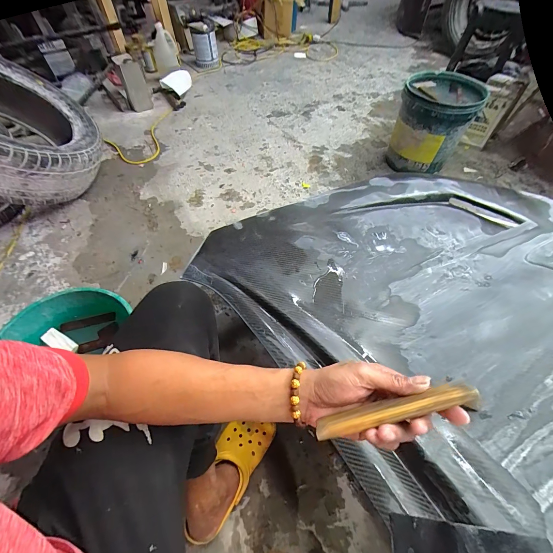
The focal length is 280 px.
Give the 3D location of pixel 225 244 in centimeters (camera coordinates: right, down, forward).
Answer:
(-11.8, -7.4, 63.7)

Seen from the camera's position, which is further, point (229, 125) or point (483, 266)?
point (229, 125)

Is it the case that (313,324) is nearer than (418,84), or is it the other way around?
(313,324)

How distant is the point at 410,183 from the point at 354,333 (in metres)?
0.504

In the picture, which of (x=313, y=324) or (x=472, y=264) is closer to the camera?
(x=313, y=324)

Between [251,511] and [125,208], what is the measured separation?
44.09 inches

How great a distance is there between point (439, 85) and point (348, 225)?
101.8 centimetres

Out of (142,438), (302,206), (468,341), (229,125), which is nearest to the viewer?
(142,438)

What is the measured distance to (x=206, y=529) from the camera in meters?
0.520

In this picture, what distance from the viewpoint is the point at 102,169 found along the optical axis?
4.073 ft

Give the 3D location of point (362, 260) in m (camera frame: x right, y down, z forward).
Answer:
(0.183, -0.033, 0.585)

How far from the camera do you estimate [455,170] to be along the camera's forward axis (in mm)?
1282

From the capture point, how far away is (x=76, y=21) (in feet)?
4.567

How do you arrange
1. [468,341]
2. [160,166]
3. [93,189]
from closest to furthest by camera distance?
[468,341] < [93,189] < [160,166]

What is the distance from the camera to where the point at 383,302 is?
1.721 ft

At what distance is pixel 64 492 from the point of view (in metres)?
0.334

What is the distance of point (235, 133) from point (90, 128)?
0.658 meters

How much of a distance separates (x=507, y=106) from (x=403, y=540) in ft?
5.641

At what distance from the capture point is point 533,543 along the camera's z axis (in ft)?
0.705

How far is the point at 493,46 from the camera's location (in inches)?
71.95

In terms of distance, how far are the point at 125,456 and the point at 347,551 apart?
20.08 inches

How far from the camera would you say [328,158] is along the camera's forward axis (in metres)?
1.334

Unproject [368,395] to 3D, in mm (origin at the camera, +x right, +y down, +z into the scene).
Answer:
(101, 132, 304)
